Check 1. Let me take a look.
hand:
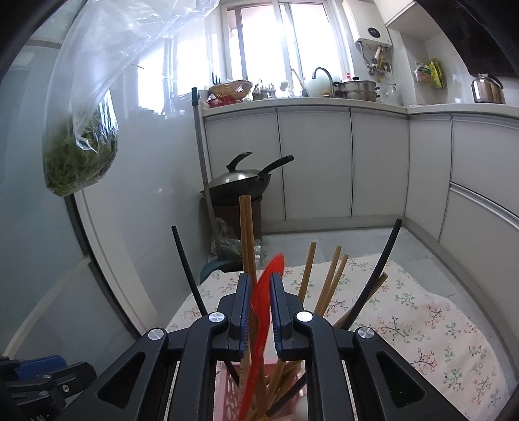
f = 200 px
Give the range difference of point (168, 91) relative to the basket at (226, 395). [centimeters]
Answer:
44.3
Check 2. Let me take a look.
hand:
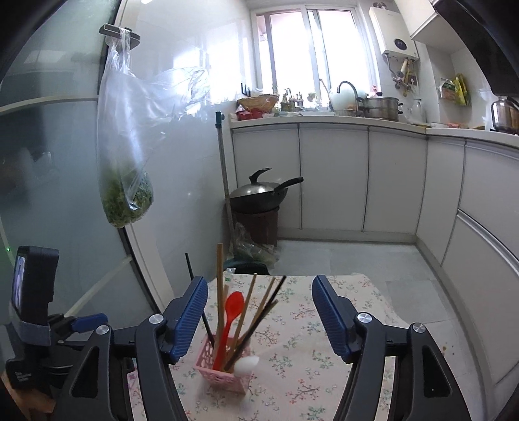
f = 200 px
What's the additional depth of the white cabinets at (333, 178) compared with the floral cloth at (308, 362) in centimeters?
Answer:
75.2
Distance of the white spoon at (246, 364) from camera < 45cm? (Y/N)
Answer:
Y
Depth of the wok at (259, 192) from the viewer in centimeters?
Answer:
89.2
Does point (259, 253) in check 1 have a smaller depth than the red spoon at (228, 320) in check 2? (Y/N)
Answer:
N
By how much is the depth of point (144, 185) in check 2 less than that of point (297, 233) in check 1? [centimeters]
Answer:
92.1
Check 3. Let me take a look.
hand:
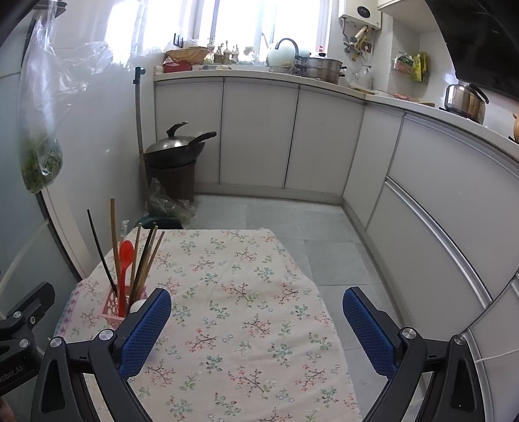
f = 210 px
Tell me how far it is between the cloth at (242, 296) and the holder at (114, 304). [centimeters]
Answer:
26.9
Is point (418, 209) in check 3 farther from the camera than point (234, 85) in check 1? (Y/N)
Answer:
N
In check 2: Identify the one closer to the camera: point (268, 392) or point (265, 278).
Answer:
point (268, 392)
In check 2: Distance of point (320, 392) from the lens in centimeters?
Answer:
25.0
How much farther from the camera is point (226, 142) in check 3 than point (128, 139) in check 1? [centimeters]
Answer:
73.6
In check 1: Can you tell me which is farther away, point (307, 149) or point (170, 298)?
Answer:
point (307, 149)
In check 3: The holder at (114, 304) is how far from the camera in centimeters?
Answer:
29.0
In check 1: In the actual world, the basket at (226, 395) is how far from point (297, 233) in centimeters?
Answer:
109.3
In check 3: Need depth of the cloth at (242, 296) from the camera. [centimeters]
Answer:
42.9
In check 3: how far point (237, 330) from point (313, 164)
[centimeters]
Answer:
107.8
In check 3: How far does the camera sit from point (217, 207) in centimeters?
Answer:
122.1
